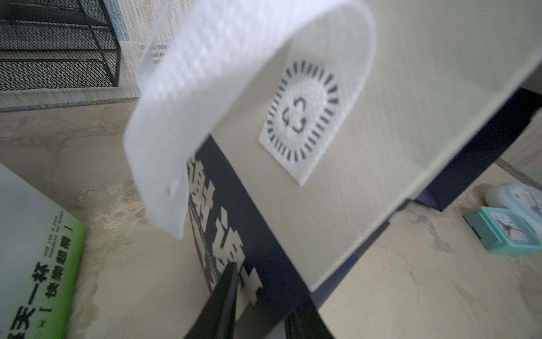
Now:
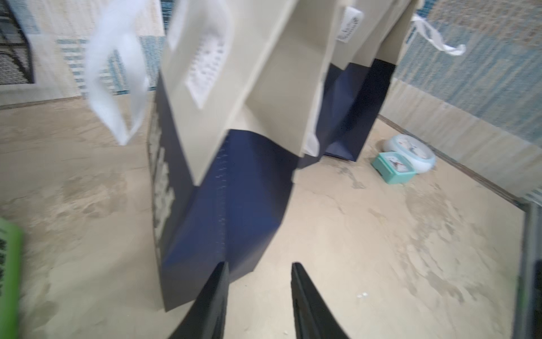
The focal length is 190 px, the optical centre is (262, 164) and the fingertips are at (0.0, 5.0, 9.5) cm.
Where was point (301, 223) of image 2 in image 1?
[356, 285]
